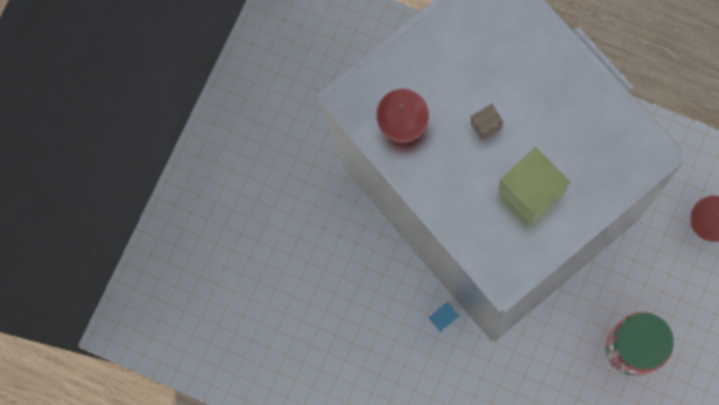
Is the jar at column 639, row 344 further back in the scene than the cube at column 533, row 185?
(A) Yes
(B) No
A
Which is closest to the camera between the block at column 486, row 122 and the surface at column 705, row 213?
(A) the block at column 486, row 122
(B) the surface at column 705, row 213
A
I want to know how far the surface at column 45, row 394 is from the camera.
(A) 8ft
(B) 2ft
(C) 4ft
A
distance from camera to the surface at column 612, row 349?
(A) 7ft
(B) 5ft
B
Give me the range from the camera to the surface at column 644, row 363.
(A) 8ft
(B) 12ft
(C) 5ft
(D) 3ft
C
